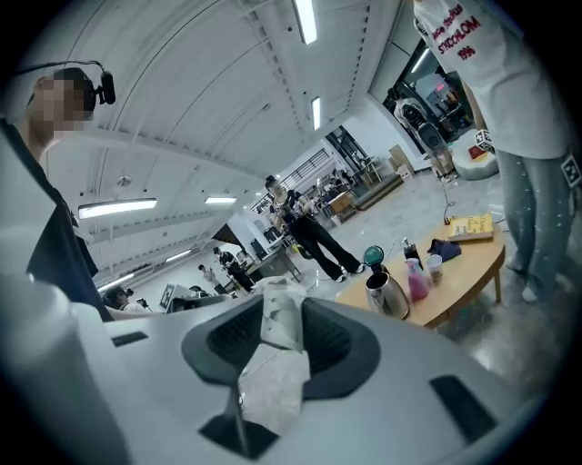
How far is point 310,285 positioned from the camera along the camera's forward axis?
2126mm

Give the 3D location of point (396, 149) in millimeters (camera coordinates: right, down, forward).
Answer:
(2941, -2167, 2673)

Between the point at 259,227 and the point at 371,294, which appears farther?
the point at 259,227

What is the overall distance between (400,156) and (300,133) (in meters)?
2.75

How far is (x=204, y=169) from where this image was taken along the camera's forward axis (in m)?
2.25

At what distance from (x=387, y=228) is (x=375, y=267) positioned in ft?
6.19

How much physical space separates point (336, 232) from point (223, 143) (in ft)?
10.72

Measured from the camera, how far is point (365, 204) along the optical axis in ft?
11.28

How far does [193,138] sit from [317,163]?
12.284 feet

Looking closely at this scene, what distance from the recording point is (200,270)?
377.4cm

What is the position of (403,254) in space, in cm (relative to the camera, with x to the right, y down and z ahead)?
(69.8, 13.4, 65.4)

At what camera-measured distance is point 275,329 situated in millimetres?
95

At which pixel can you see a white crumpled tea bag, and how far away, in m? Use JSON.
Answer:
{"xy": [281, 317], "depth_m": 0.097}

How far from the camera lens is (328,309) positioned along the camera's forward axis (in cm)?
7.9

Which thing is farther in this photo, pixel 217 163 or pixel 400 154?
pixel 400 154

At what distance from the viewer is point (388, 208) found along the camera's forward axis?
2389 mm

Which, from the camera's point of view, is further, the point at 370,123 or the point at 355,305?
the point at 370,123

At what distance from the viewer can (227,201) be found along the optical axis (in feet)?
11.05

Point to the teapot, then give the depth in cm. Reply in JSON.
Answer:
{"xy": [388, 294], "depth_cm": 38.7}
